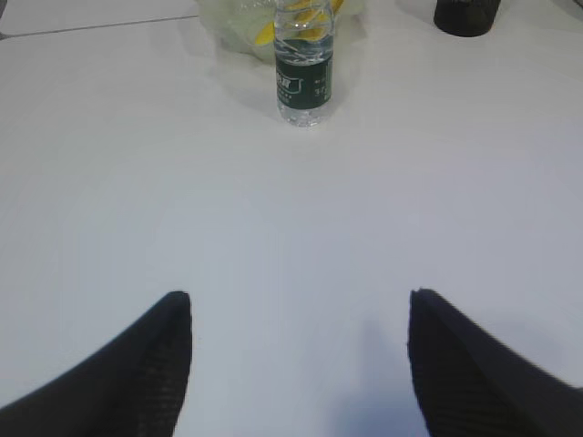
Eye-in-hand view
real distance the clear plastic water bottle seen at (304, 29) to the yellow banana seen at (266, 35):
6.4 inches
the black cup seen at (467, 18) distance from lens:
23.3 inches
